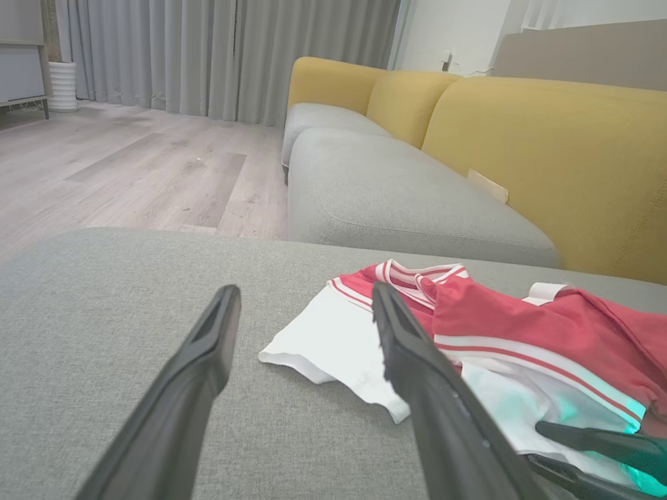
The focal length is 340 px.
Q1. How far does the spot at pixel (322,119) sit from the spot at pixel (95,199), in cm? Format: JSON
A1. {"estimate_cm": 119}

Q2. Find the depth of the spot at pixel (235,167). Measure in cm. Format: JSON
A2. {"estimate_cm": 202}

Q3. How far from the camera would you say the spot at pixel (328,195) is, in cm? Format: JSON
A3. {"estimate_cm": 76}

Q4. Need depth of the spot at pixel (655,253) from the camera. Measure in cm. Format: JSON
A4. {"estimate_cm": 70}

Q5. Out of the spot at pixel (193,214) and the spot at pixel (322,119), which is closer in? Format: JSON
A5. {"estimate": "spot at pixel (193,214)"}

Q6. In this picture, how far from the camera is the spot at pixel (611,310), in cm? Format: JSON
A6. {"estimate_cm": 28}

